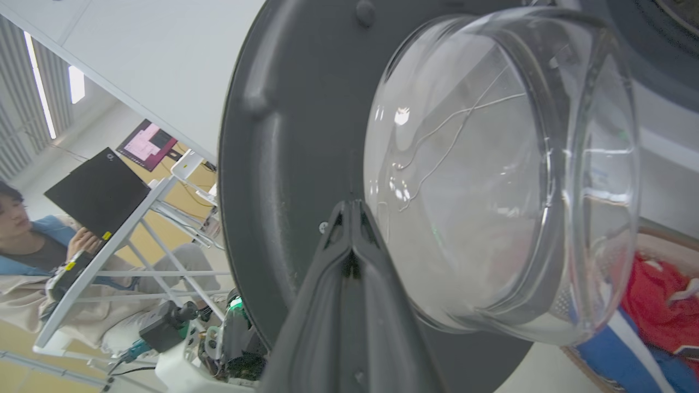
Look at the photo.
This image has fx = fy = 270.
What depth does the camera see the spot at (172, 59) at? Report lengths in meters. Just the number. 0.548
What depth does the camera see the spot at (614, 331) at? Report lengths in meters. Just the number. 0.370
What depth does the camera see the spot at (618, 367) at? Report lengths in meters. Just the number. 0.351
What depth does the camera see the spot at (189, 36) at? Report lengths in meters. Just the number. 0.547
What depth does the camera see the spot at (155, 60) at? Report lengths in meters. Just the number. 0.547
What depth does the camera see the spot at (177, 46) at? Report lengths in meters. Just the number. 0.544
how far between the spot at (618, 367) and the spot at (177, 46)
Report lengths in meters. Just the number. 0.939
